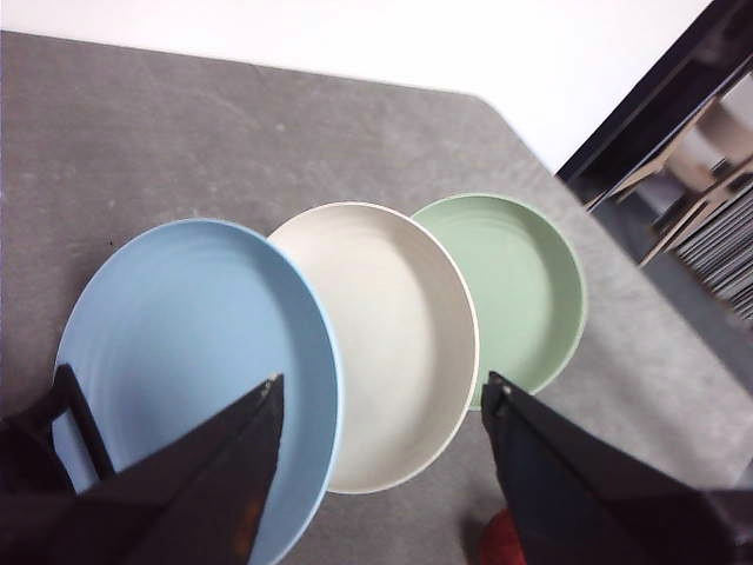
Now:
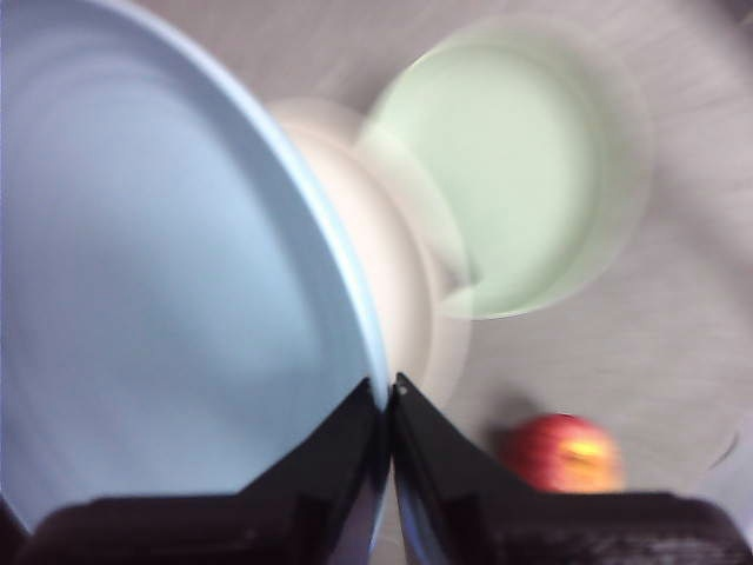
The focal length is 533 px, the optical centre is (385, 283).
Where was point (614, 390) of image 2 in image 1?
hidden
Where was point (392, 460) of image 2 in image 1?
on the gripper
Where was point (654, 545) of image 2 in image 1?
on the gripper
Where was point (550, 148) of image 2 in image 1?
[541, 279]
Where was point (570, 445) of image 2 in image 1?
hidden
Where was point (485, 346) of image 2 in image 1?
[466, 445]
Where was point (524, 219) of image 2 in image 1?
[516, 331]
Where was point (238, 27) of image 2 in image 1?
[290, 156]
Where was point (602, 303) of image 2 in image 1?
hidden
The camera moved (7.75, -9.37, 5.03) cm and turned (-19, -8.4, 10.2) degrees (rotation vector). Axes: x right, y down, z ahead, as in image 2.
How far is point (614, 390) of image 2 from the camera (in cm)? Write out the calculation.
Match in image 1: hidden, so can't triangulate
Estimated depth ~ 48.0 cm
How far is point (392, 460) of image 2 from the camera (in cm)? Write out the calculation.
Match in image 1: it moves with the camera, so can't triangulate
Estimated depth ~ 11.8 cm
